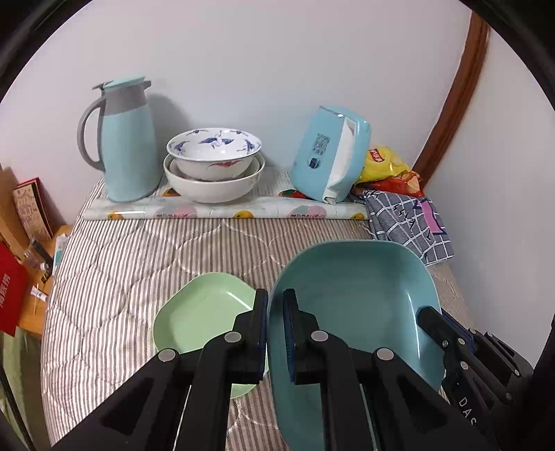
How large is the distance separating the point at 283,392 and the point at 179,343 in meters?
0.189

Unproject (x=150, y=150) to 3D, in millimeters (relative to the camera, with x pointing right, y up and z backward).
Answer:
(-236, 174, -331)

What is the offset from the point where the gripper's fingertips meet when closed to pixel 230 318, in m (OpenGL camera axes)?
(-0.057, -0.066, -0.131)

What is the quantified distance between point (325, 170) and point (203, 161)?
235 millimetres

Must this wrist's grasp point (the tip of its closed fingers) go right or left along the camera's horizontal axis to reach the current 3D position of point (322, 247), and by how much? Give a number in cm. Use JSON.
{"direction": "right", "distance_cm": 2.9}

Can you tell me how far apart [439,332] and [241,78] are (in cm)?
51.2

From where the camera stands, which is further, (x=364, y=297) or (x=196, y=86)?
(x=196, y=86)

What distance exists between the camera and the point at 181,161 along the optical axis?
31.3 centimetres

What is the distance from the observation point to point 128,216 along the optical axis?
324 millimetres

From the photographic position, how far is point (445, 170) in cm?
52.2

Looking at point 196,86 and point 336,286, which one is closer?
point 336,286

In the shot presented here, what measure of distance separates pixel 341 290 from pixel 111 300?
308 millimetres

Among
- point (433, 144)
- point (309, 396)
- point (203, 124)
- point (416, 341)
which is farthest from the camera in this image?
point (433, 144)

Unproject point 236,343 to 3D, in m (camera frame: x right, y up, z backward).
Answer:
(-0.014, -0.039, -0.073)

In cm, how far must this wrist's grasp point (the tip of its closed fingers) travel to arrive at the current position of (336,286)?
4.3

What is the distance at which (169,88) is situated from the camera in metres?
0.325

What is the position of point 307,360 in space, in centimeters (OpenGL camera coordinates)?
(1.2, -4.4, -6.9)

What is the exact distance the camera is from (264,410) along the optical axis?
0.200 metres

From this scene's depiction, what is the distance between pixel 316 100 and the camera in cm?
42.0

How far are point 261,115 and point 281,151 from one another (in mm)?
111

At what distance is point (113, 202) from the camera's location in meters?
0.339

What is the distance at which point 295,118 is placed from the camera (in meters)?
0.448

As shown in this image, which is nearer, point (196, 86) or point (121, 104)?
point (121, 104)

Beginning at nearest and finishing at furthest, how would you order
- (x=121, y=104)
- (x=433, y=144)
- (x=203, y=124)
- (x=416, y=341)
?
(x=416, y=341) → (x=121, y=104) → (x=203, y=124) → (x=433, y=144)

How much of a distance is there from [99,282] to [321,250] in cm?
33.1

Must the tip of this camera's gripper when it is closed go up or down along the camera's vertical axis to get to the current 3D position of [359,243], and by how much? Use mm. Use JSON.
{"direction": "up", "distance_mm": 34}

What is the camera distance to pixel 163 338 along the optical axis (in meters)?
0.210
